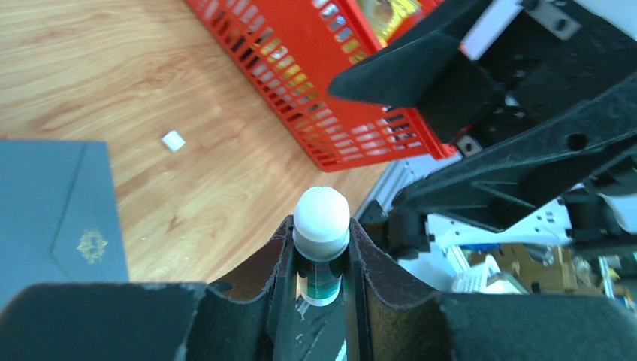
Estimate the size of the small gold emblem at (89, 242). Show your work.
True size ≈ 2.8 cm
Edge pixels: (82, 235), (102, 255)
Size in pixels = √((102 - 82)² + (255 - 235)²) = 28 px
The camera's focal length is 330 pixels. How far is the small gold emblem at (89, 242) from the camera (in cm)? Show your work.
Depth = focal length × true size / size in pixels = 330 × 2.8 / 28 = 33.0 cm
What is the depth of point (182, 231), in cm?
39.5
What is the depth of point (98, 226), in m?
0.332
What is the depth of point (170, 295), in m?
0.033
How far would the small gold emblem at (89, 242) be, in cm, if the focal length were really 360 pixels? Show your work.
Depth = focal length × true size / size in pixels = 360 × 2.8 / 28 = 36.0 cm
